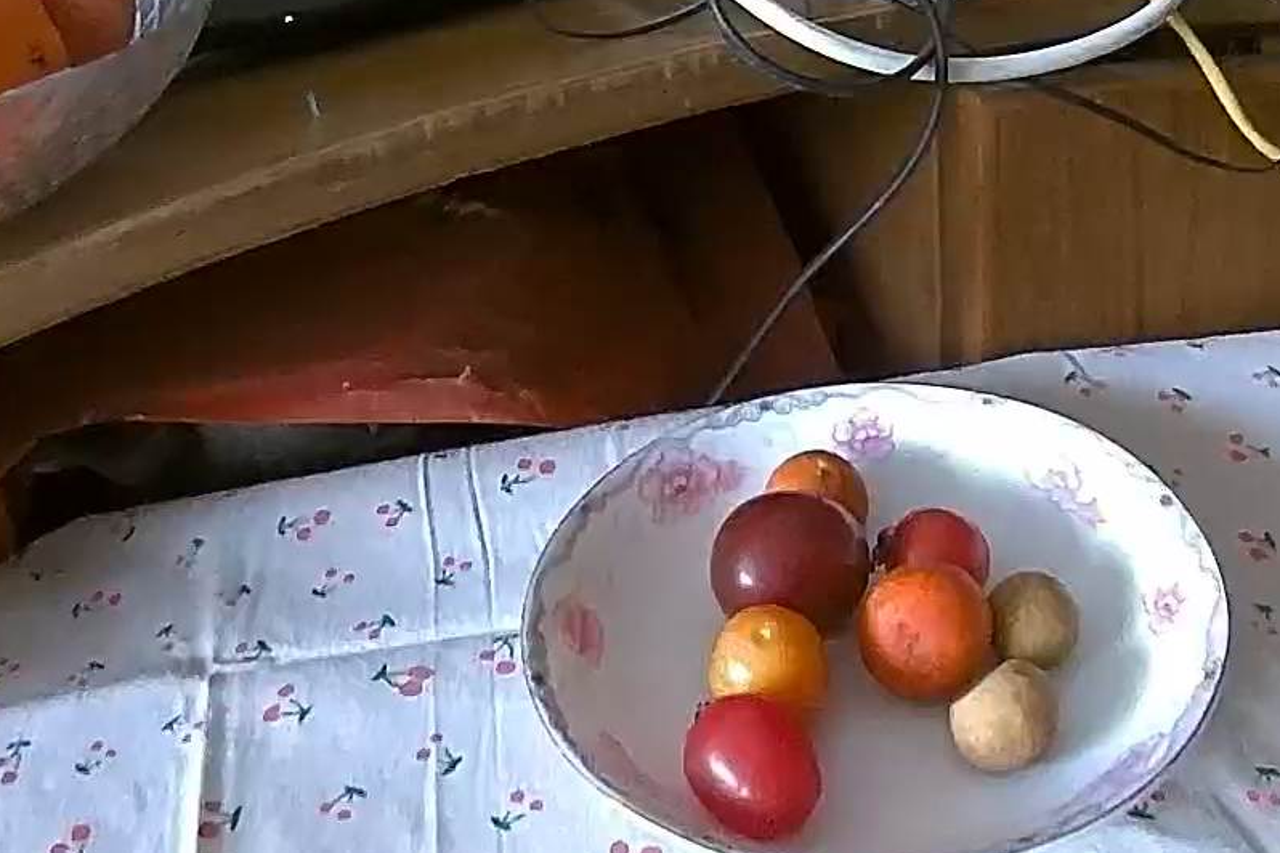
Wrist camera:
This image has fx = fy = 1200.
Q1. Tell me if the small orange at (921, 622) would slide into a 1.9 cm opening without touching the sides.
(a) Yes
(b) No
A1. b

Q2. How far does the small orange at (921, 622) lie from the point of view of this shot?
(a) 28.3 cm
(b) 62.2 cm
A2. a

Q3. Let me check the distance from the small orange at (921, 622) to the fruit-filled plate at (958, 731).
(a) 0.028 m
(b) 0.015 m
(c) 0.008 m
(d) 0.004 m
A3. a

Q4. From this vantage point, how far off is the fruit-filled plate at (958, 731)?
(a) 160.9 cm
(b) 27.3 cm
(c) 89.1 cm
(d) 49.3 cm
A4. b

